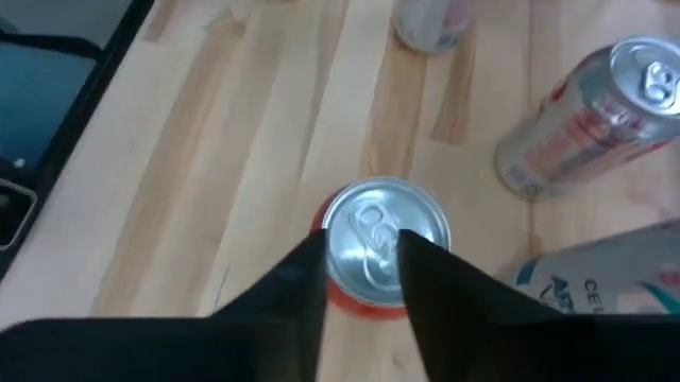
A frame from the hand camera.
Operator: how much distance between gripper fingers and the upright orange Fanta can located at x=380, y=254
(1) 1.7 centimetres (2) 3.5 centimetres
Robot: (2)
